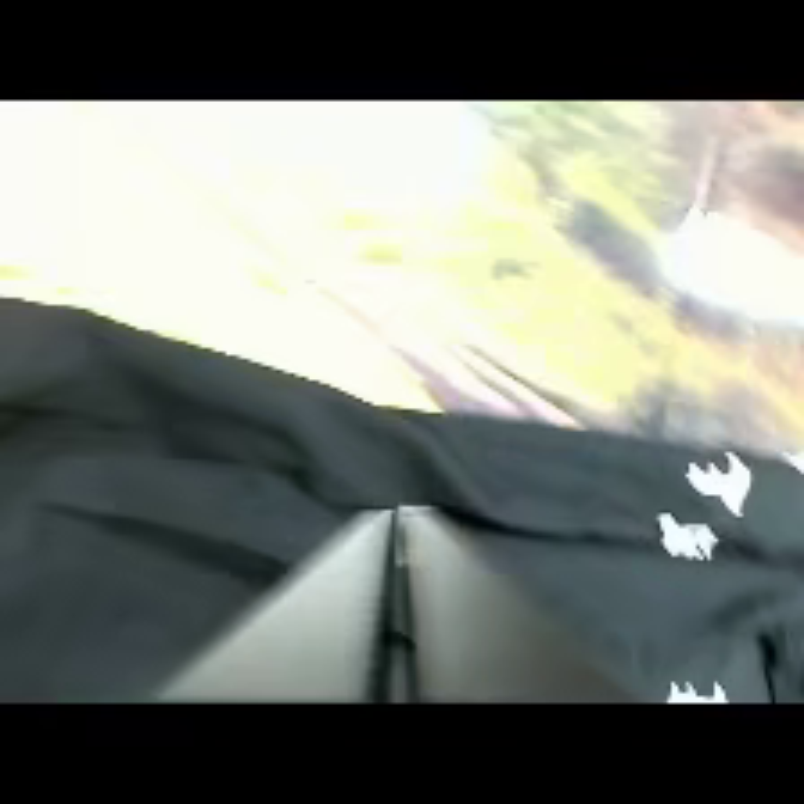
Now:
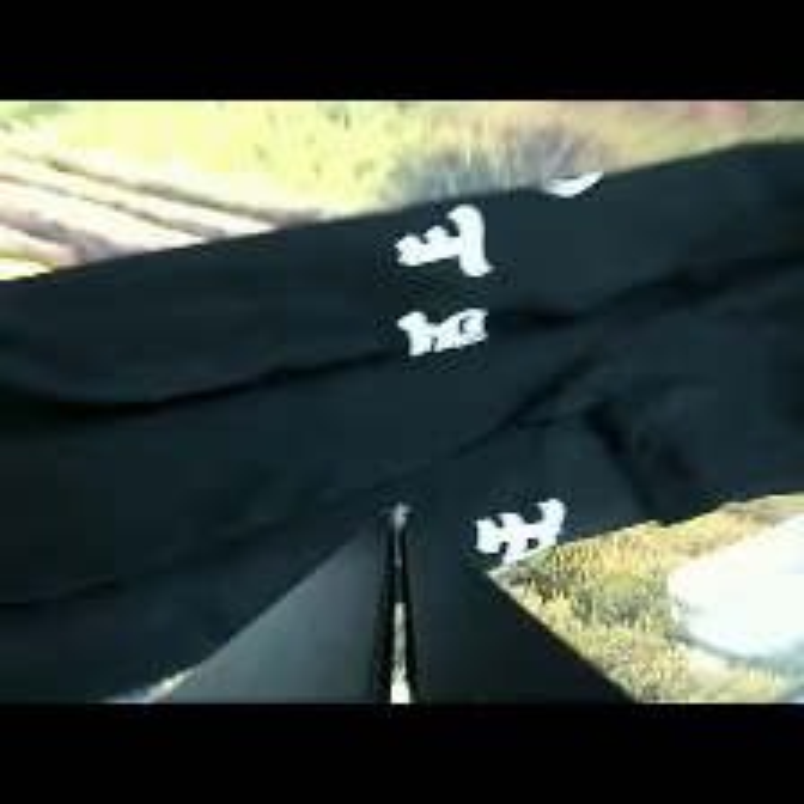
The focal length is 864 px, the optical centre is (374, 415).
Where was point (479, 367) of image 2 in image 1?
[712, 575]
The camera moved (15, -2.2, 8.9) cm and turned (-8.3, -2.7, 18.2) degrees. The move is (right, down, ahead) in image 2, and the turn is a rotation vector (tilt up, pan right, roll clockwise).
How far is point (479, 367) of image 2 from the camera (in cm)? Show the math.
Same point in image 1: (712, 575)
Lens distortion: small
Corrected for the turn = (712, 575) rotated by (8.3, 2.7, -18.2) degrees = (771, 331)
Parallax in x = 771 − 479 = 292 px
Pixels from centre = 771 − 374 = 397 px
Depth = (focal length × move right − pixels from centre × move ahead) ÷ parallax = (864 × 15 − 397 × 8.9) ÷ 292 = (12960 − 3533.3) ÷ 292 = 9426.7 ÷ 292 = 32.3 cm
